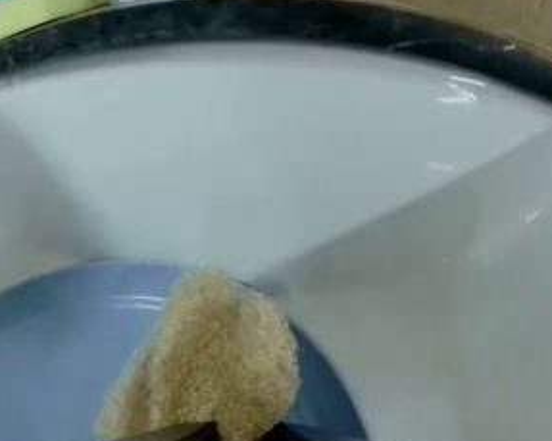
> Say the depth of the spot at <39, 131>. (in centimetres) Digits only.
12.9
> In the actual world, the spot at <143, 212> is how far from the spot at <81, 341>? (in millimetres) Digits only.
87
